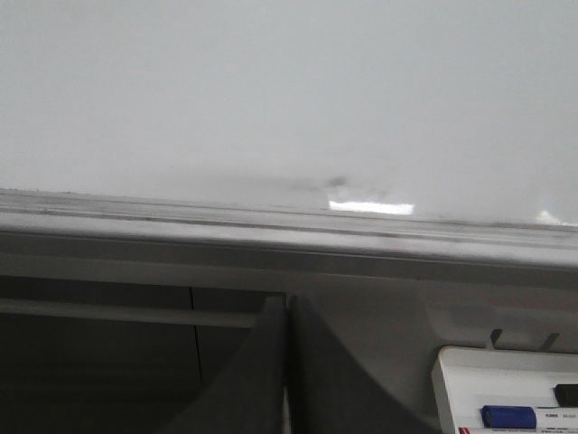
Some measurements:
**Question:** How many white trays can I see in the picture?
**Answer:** Just one.

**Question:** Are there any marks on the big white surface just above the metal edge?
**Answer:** Yes, there is a faint dark grey smudge near the bright reflection.

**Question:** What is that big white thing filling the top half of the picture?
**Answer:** It looks like a whiteboard with a metal frame along its bottom edge.

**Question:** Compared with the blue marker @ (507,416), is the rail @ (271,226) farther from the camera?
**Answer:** No

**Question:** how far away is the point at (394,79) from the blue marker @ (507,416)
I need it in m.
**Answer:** Straight line: 0.228 m.

